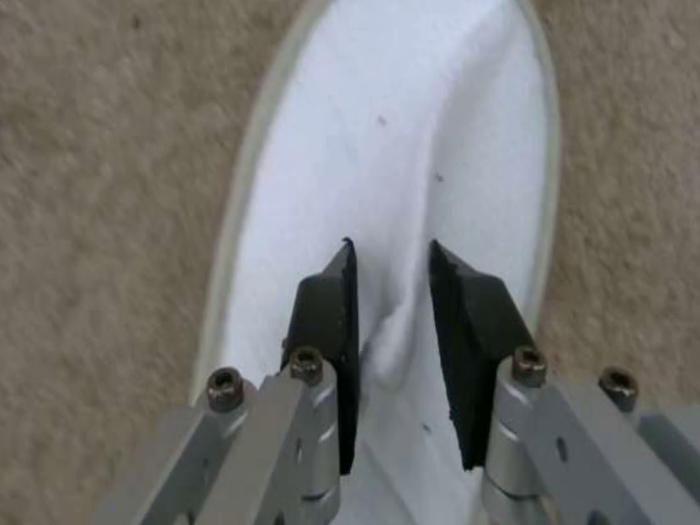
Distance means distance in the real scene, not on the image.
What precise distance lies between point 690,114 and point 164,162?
0.20 meters

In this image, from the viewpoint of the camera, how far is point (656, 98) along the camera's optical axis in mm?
160

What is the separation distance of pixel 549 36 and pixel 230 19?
0.12 metres

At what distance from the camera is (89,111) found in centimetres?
14.2

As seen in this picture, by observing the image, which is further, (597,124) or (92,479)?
(597,124)

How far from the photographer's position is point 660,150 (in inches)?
6.13

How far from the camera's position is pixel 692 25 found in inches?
6.61

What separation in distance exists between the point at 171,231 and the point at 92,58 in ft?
0.18

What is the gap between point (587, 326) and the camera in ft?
0.47

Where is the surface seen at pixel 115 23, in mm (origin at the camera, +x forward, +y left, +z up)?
(149, 84, 64)

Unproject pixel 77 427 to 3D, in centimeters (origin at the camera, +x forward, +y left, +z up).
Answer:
(12.5, 8.4, -3.8)

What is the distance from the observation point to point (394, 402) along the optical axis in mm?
137

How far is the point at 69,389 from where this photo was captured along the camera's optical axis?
4.90 inches

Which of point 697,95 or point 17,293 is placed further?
point 697,95

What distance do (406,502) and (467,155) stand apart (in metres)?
0.09

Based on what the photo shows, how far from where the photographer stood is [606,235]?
0.15 metres

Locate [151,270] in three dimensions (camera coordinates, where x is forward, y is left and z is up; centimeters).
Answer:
(13.3, 6.5, -0.2)

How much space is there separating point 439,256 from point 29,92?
14.4cm

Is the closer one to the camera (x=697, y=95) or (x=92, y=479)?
(x=92, y=479)

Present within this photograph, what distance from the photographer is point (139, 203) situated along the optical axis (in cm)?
13.7

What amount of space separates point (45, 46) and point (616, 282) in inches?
8.36
